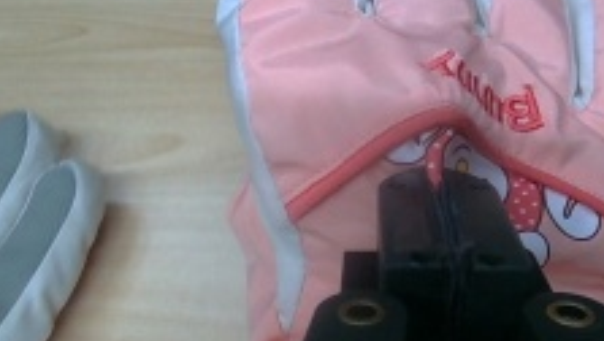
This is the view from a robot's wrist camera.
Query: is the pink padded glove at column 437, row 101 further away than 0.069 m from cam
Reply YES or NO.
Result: YES
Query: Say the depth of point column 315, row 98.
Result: 0.117 m
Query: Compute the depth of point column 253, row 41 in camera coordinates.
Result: 0.125 m
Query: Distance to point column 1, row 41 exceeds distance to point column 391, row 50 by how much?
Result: 0.188 m
